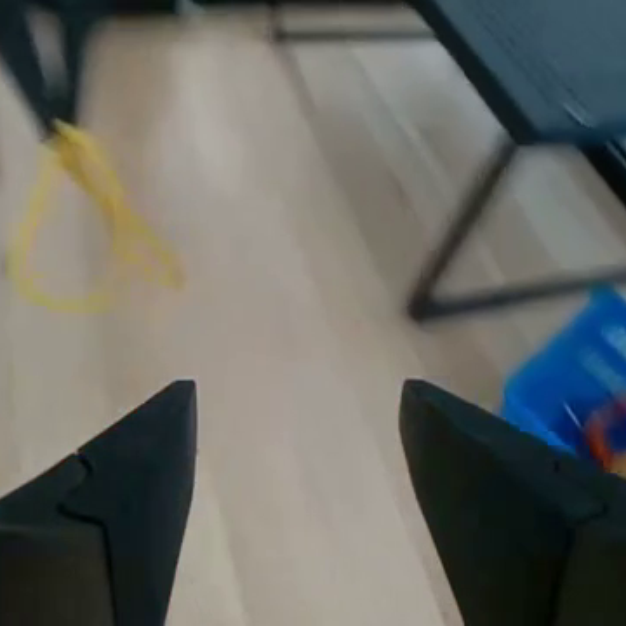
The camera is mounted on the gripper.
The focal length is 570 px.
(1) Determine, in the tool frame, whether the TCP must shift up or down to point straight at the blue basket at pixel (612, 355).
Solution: Move down.
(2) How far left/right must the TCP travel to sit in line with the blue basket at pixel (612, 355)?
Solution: My estimate is 20.6 cm right.
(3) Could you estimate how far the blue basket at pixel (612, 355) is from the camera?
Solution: I'd say 33.9 cm.
